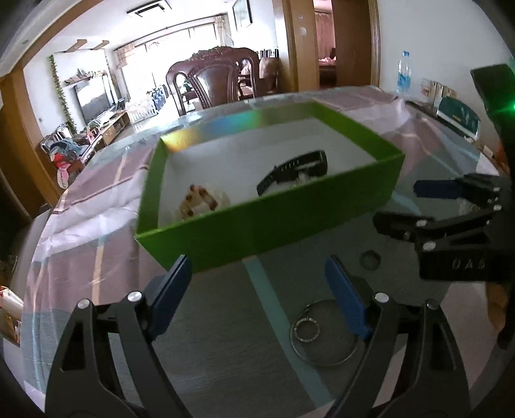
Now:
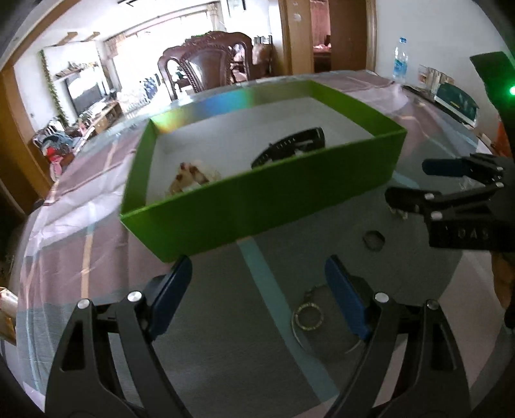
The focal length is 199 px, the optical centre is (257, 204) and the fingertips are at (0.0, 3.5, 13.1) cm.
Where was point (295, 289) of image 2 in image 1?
[295, 304]
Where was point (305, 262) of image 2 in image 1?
[304, 280]
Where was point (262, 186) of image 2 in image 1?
[267, 212]
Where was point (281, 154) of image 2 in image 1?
[285, 176]
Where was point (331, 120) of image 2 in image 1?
[334, 141]
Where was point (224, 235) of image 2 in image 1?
[231, 254]
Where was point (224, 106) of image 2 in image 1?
[232, 127]
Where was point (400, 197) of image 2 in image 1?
[391, 223]
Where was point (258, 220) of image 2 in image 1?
[262, 241]
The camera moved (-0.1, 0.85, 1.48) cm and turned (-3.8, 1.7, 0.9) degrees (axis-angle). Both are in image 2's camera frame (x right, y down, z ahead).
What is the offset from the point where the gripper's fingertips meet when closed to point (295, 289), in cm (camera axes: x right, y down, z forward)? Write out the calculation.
Same point in image 1: (295, 304)
Lens distortion: too large to triangulate
Depth by eye ≈ 14.4 cm
Right of the camera ≈ 3.0 cm
Down from the camera ≈ 6.7 cm
From the fingertips = (right, down, depth) − fingertips = (3.0, 6.7, 14.4) − (0.0, 3.5, 13.1) = (3.0, 3.2, 1.3) cm
Between the fingers? no
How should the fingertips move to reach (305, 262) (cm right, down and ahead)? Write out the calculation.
Same point in image 1: (304, 280)
Lens distortion: small
With the camera's turn undone = (304, 280) rotated by (3.8, -1.7, -0.9) degrees = (298, 264)
Shift in x = 298 − 305 = -7 px, too small to triangulate
Depth by eye ≈ 15.8 cm
Right of the camera ≈ 4.0 cm
Down from the camera ≈ 4.9 cm
From the fingertips = (right, down, depth) − fingertips = (4.0, 4.9, 15.8) − (0.0, 3.5, 13.1) = (4.0, 1.4, 2.7) cm
Between the fingers? no
